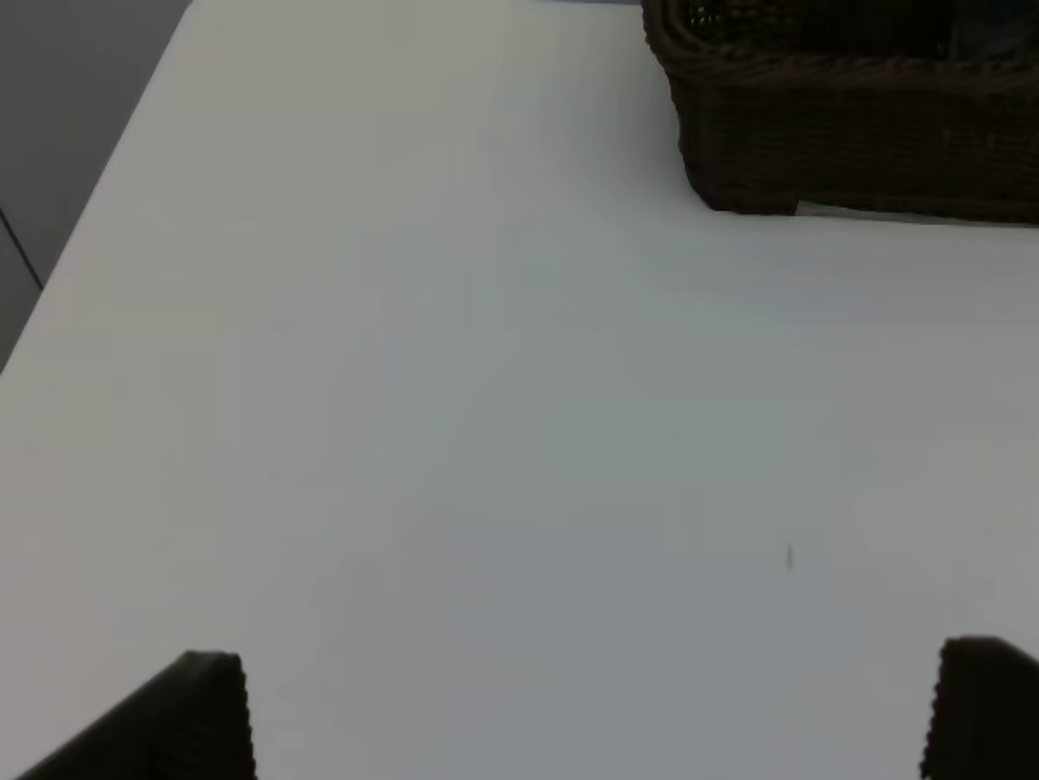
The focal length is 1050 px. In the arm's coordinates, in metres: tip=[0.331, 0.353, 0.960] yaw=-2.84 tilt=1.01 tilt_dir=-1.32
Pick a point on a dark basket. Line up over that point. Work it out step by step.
Dark basket: at (865, 123)
Where the gripper would land: below the image
Error right in the image ~ 0.149 m
Error up in the image ~ 0.328 m
Image right, in the arm's axes = (cos(yaw), sin(yaw)) = (cos(-2.84), sin(-2.84)) = (-0.955, -0.297)
Image up, in the arm's axes = (-sin(yaw), cos(yaw)) = (0.297, -0.955)
Move = error right * image right + error up * image up = 0.149 * (-0.955, -0.297) + 0.328 * (0.297, -0.955) = (-0.045, -0.357) m
Goal = tip + move = (0.331, 0.353) + (-0.045, -0.357) = (0.286, -0.004) m
Distance to move = sqrt((-0.045)**2 + (-0.357)**2) = 0.360 m
Already lined up (within 0.02 m)? 0.360 >= 0.02, so no
